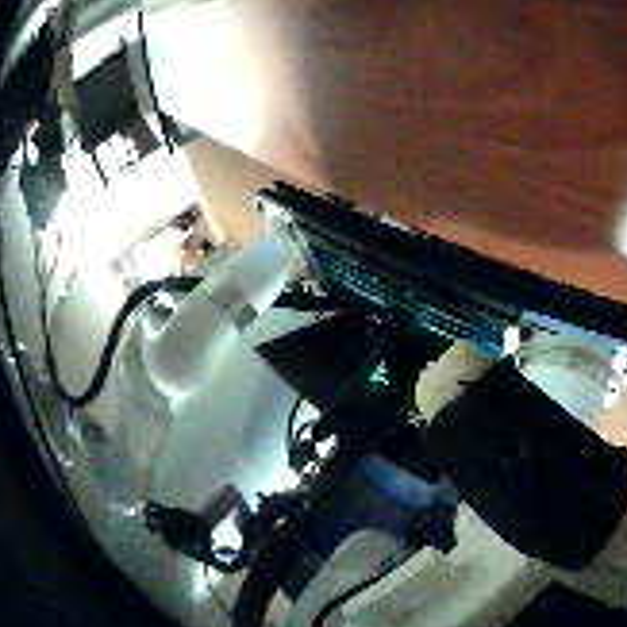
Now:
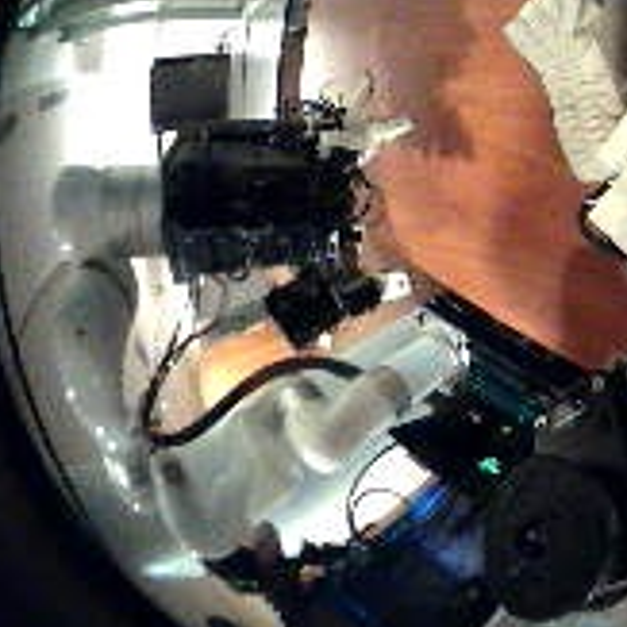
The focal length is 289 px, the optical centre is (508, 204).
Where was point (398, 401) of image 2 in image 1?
[234, 308]
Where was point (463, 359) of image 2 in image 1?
[302, 246]
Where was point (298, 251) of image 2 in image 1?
moved
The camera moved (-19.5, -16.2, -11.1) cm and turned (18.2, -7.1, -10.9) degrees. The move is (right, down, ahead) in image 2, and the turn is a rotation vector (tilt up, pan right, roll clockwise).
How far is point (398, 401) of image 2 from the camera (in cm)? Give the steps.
In image 1: (234, 308)
Lens distortion: too large to triangulate
Depth ~ 39.4 cm
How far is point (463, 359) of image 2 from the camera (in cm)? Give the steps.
In image 1: (302, 246)
Lens distortion: too large to triangulate
Depth ~ 49.8 cm
